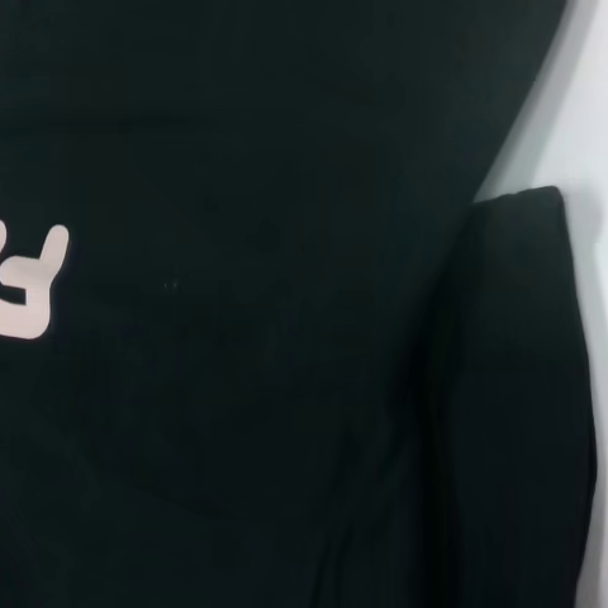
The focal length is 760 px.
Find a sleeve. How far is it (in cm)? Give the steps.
Location: (521, 379)
Endpoints: (416, 408), (590, 395)
Span in the image = √((590 − 416)² + (408 − 395)²) = 174 px
Physical span ≈ 4.7 cm
Depth = focal length × physical span ÷ span in the image = 760 × 4.7 ÷ 174 = 20.5 cm
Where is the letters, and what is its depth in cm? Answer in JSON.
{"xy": [37, 281], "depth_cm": 30.1}
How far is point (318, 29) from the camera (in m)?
0.266
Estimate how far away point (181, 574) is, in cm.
24.1
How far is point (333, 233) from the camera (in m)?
0.244
